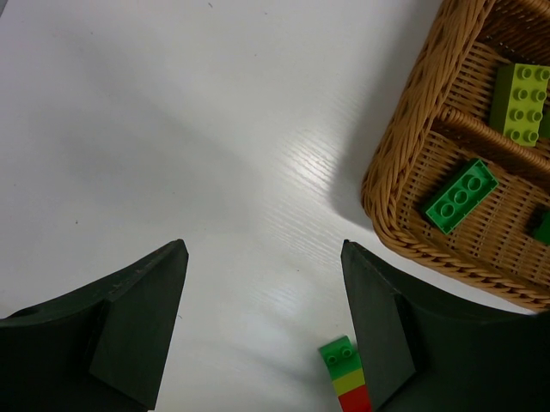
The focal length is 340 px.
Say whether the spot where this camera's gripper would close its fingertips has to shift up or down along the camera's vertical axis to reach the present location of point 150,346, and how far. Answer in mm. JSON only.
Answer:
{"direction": "down", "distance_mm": 27}

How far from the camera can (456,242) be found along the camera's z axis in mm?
315

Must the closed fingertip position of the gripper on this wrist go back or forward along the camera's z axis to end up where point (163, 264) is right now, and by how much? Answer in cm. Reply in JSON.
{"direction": "back", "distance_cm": 2.8}

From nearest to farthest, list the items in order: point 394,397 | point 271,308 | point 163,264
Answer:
point 394,397 < point 163,264 < point 271,308

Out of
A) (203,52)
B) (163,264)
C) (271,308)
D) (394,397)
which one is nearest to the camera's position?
(394,397)

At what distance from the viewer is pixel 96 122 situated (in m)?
0.263

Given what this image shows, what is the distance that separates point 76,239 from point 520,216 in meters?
0.403

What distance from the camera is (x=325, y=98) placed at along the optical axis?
0.278m

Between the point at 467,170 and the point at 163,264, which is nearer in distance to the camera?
the point at 163,264

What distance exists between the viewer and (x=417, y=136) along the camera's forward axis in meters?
0.230

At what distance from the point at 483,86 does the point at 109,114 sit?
31.2 cm

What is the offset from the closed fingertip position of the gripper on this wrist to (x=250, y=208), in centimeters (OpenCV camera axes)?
(-1.7, -1.7, 14.4)

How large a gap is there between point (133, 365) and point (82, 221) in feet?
0.731

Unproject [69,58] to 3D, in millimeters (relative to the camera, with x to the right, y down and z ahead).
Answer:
(-158, -111, 251)

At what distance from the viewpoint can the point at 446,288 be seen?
1.098 ft

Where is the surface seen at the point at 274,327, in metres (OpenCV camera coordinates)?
(-0.004, 0.116, 0.323)

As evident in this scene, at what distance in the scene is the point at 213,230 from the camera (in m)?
0.294

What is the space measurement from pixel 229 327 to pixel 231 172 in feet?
0.483

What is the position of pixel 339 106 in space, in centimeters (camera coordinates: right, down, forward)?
(5.2, -8.3, 28.1)

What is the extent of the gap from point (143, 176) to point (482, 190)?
290 millimetres

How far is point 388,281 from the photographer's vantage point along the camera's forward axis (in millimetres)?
97

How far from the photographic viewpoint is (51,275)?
11.29 inches

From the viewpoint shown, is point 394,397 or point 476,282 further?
point 476,282

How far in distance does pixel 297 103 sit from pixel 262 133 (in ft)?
0.125

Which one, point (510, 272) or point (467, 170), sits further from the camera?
point (510, 272)

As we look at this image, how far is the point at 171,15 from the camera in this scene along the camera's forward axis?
0.827 ft

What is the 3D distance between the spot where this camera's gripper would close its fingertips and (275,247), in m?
0.156
